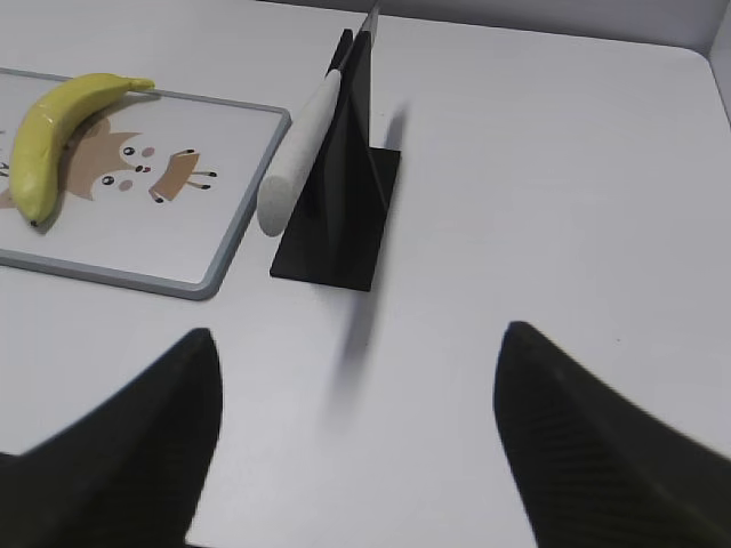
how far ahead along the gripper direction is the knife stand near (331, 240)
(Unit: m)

about 0.269 meters

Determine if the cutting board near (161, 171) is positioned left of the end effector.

yep

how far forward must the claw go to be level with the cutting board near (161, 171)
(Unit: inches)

about 15.2 inches

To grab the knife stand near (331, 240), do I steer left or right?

left

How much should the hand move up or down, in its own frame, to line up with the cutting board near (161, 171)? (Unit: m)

down by 0.067 meters

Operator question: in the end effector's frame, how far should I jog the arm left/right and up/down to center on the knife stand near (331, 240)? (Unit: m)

left by 0.017 meters, then down by 0.084 meters

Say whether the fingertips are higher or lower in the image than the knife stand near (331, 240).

lower

